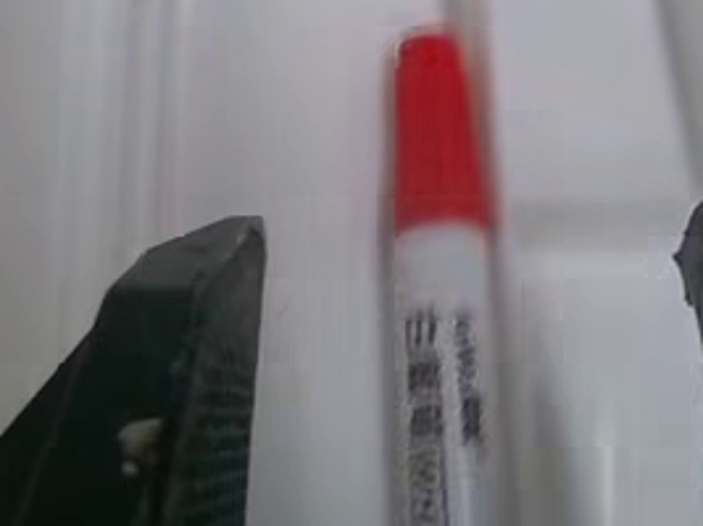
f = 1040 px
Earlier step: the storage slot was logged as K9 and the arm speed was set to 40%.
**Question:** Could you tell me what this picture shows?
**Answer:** A slightly blurry close-up shows a white pen with a red cap and dark printed writing on a pale surface, between the dark fingers of a gripper.

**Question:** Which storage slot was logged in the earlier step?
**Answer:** The storage slot was logged as K9.

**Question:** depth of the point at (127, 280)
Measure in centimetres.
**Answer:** 8.3 cm

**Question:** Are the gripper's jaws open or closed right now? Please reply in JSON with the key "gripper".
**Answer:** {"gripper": "open"}

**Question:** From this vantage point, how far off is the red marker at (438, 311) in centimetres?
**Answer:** 14.2 cm

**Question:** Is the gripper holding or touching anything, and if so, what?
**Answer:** Nothing

